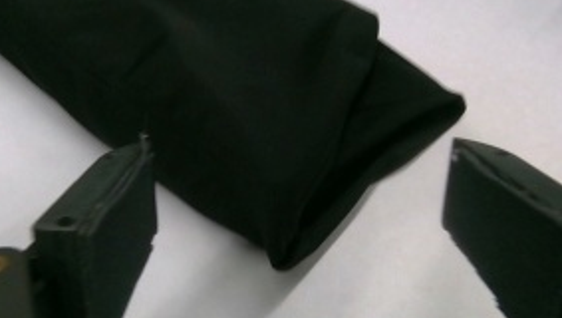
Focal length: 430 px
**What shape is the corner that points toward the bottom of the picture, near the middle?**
A rounded point

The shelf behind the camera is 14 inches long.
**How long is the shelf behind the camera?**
14 inches

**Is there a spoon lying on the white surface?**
No, there is no spoon in view.

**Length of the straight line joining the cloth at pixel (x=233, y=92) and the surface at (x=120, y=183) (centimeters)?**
7.6

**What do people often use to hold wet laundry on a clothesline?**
Clothespins

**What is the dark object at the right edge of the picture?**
A gripper finger

